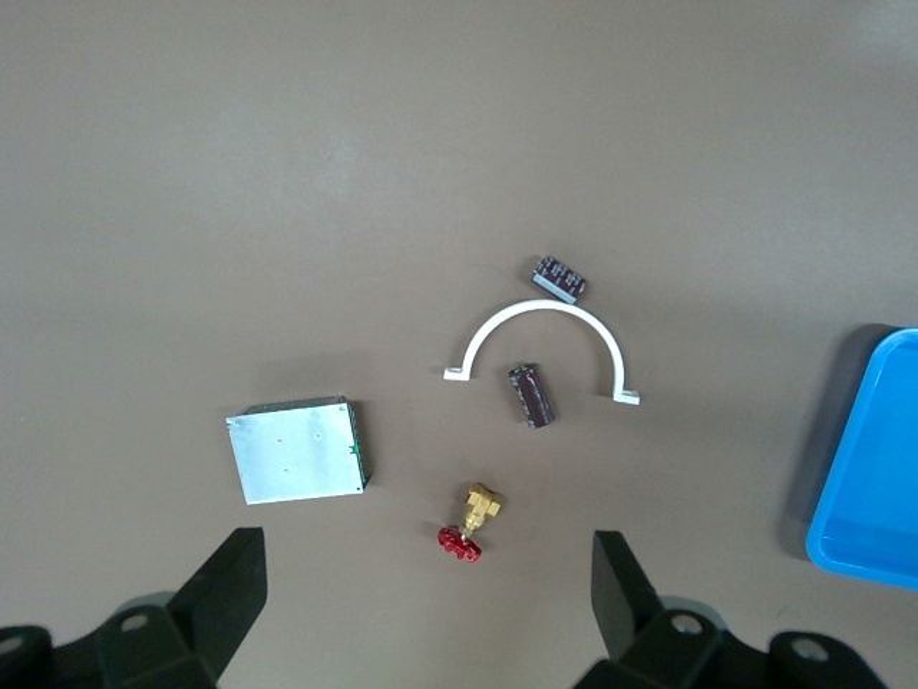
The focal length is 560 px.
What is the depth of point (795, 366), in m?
0.565
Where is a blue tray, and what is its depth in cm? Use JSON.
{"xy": [862, 537], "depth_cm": 59.0}
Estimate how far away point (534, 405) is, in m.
0.559
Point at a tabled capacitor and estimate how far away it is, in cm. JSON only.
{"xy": [524, 376], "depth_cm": 55.3}
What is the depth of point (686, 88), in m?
0.521
